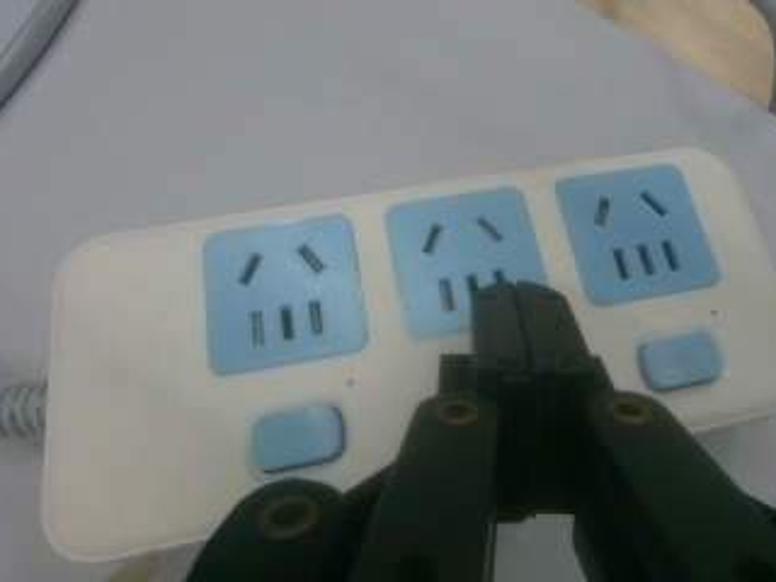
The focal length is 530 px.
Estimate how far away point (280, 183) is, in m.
0.161
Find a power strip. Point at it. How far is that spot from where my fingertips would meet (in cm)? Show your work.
Where the fingertips would meet: at (508, 321), depth ≈ 11.2 cm
Power strip: at (255, 328), depth ≈ 11.4 cm
Ahead = object depth − fingertip depth = 11.4 − 11.2 = 0.2 cm
Right of the fingertips ≈ -5.5 cm
Down from the fingertips ≈ 0.2 cm
Distance = √(ahead² + right² + down²) = √(0.2² + (-5.5)² + 0.2²) = 5.5 cm
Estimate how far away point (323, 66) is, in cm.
17.6
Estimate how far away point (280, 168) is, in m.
0.162
